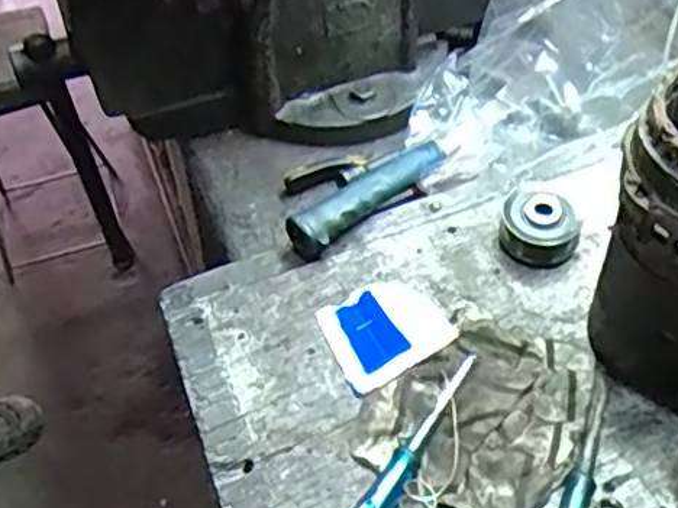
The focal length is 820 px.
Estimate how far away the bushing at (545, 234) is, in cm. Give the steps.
Edge pixels: (498, 229), (581, 229)
True size ≈ 7.1 cm
Size in the image = 581 − 498 = 83 px
Depth = focal length × true size ÷ size in the image = 820 × 7.1 ÷ 83 = 70.1 cm
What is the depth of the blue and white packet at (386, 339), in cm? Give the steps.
Edge pixels: (336, 362), (443, 309)
True size ≈ 9.5 cm
Size in the image = √((443 − 336)² + (362 − 309)²) = 119 px
Depth = focal length × true size ÷ size in the image = 820 × 9.5 ÷ 119 = 65.5 cm
